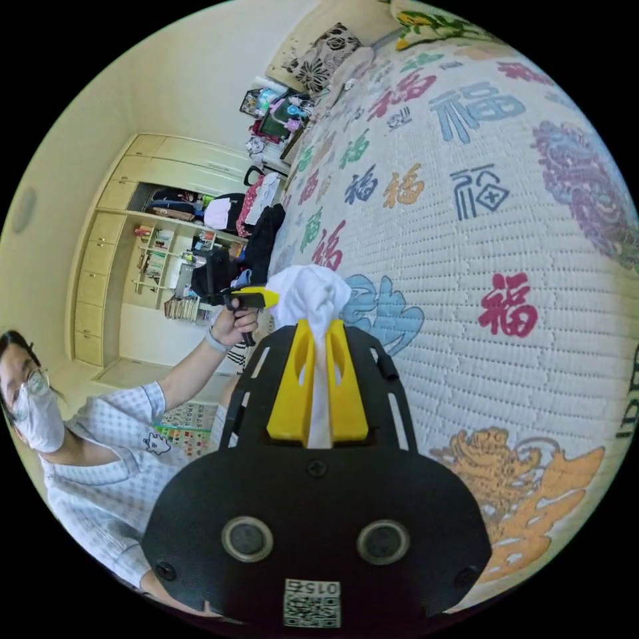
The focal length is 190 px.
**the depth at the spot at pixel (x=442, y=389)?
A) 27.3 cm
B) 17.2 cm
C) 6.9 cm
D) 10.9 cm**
D)

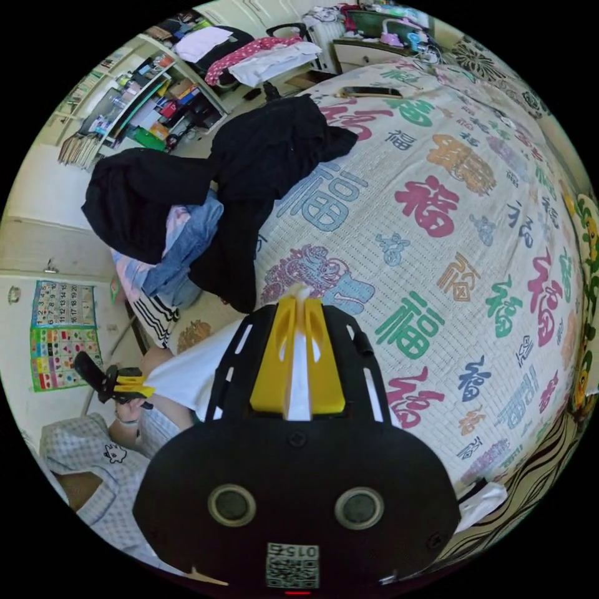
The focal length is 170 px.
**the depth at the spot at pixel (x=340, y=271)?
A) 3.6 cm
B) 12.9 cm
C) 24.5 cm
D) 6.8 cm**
C)

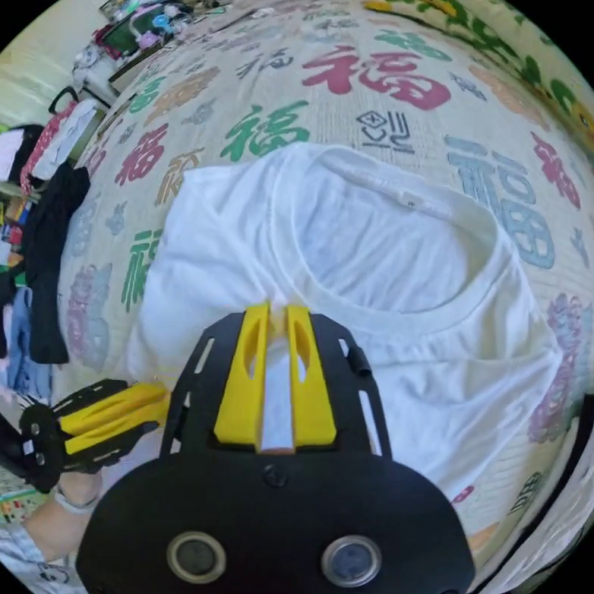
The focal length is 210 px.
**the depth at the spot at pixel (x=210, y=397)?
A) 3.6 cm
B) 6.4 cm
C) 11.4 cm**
B)

